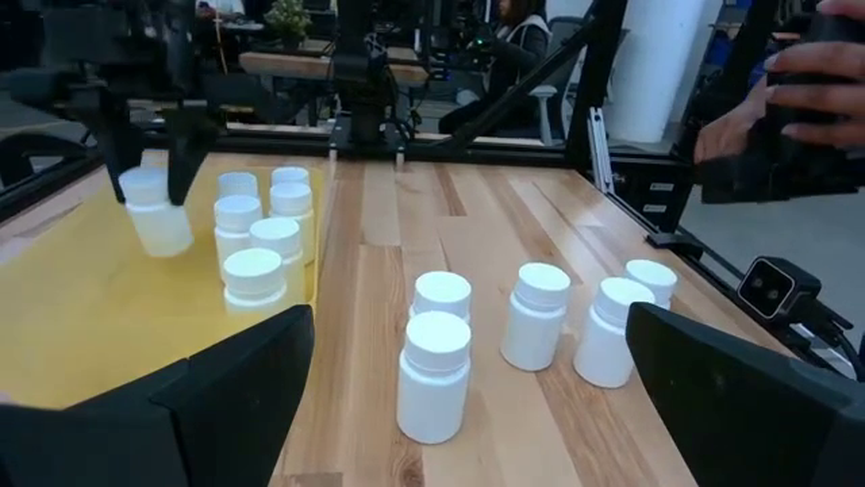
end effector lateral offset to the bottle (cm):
23.6 to the left
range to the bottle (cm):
35.0
